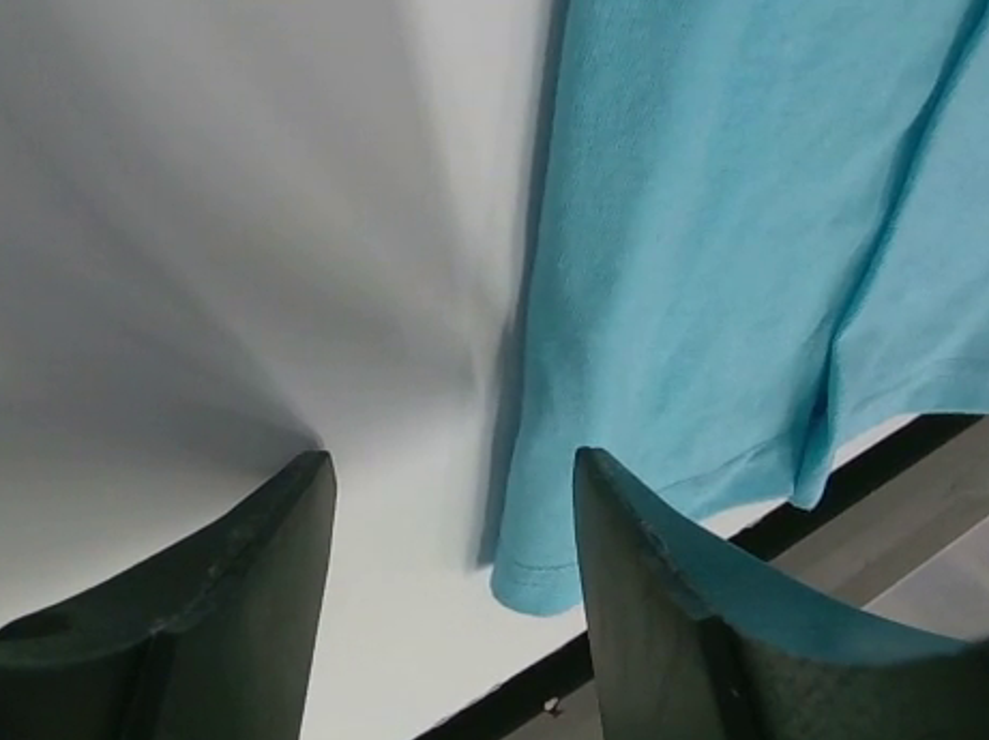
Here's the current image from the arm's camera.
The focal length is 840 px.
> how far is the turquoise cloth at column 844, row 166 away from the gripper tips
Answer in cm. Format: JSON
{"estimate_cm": 10.4}
